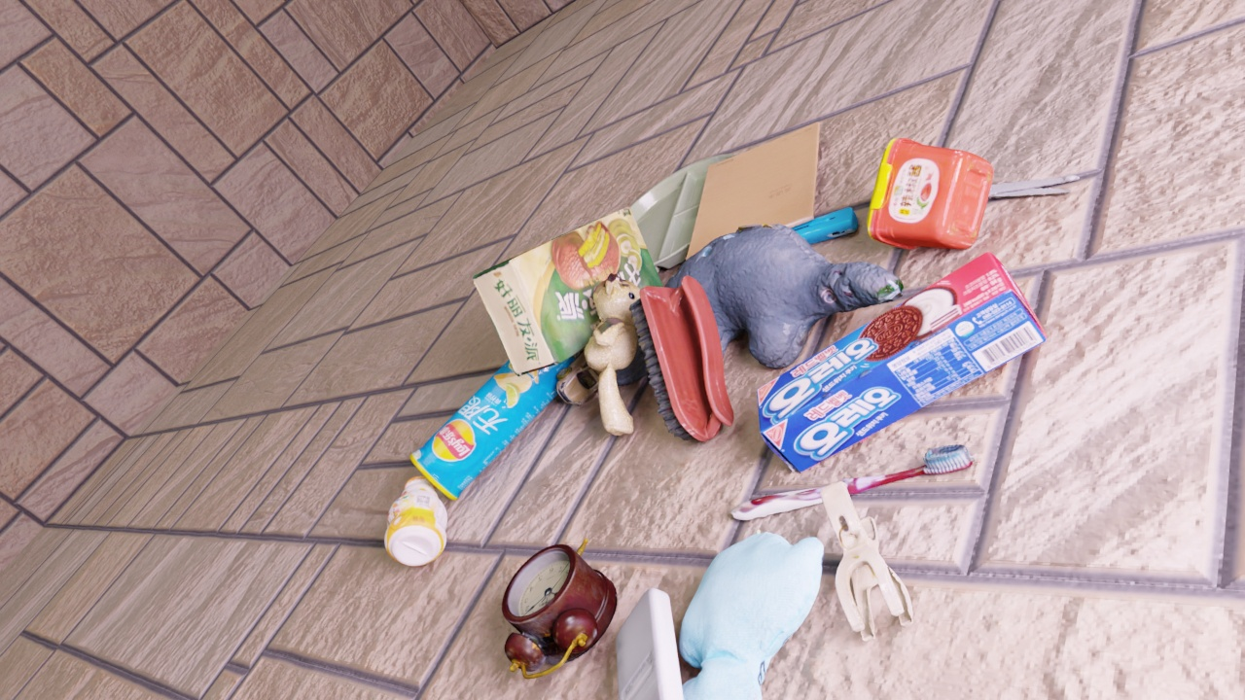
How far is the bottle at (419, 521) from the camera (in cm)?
95.3
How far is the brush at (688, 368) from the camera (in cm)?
79.7
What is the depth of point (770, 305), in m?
0.797
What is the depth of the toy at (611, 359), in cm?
87.6
